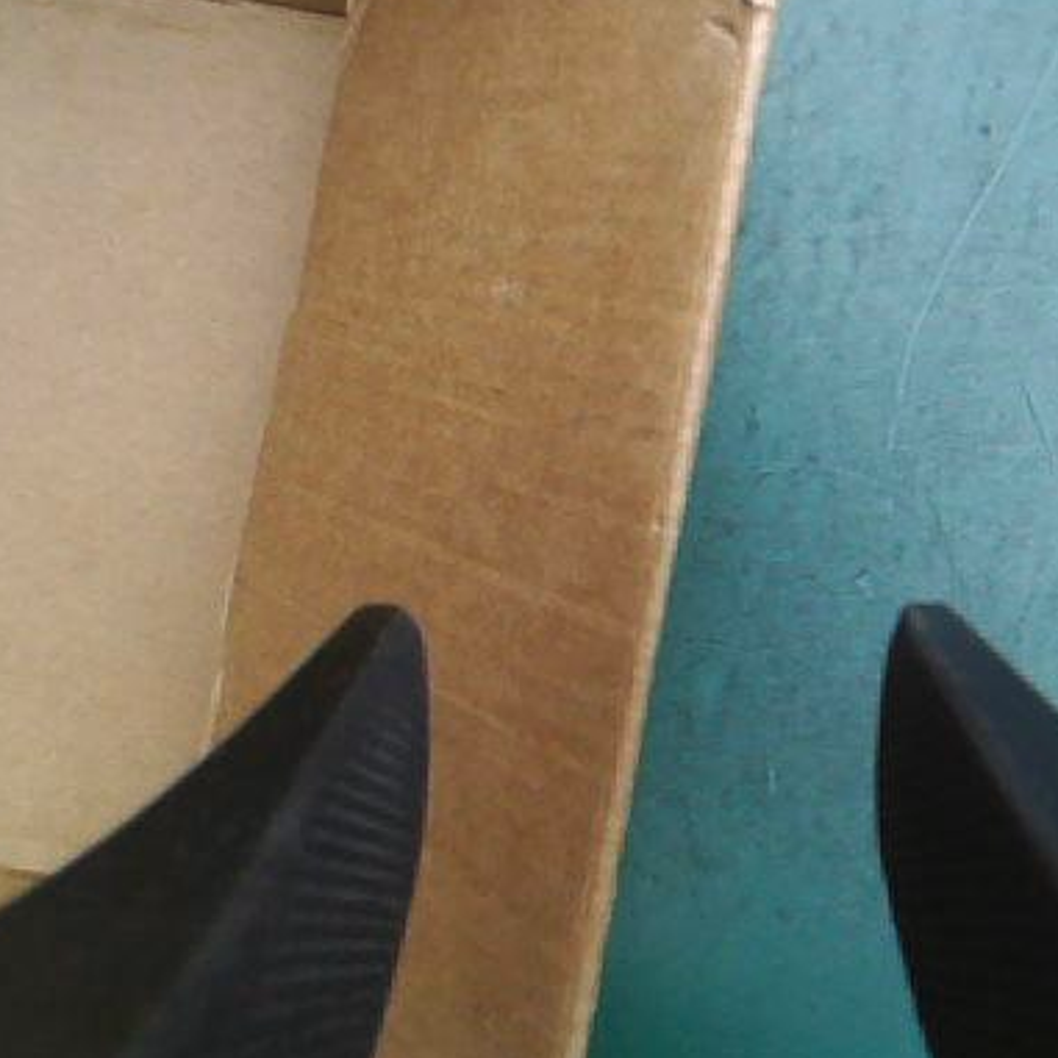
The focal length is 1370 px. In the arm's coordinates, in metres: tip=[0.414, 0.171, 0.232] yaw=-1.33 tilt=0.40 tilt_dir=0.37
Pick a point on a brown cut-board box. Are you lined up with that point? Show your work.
Brown cut-board box: at (248, 118)
Going straight down, the gripper lands at: (660, 622)
Error right in the image ≈ -0.087 m
Error up in the image ≈ 0.081 m
Image right, in the arm's axes = (cos(yaw), sin(yaw)) = (cos(-1.33), sin(-1.33)) = (0.238, -0.971)
Image up, in the arm's axes = (-sin(yaw), cos(yaw)) = (0.971, 0.238)
Move = error right × image right + error up × image up = -0.087 × (0.238, -0.971) + 0.081 × (0.971, 0.238) = (0.058, 0.104) m
New position = tip + move = (0.414, 0.171) + (0.058, 0.104) = (0.472, 0.275) m
Distance to move = √(0.058² + 0.104²) = 0.119 m
Lined up (within 0.02 m)? 0.119 ≥ 0.02, so no
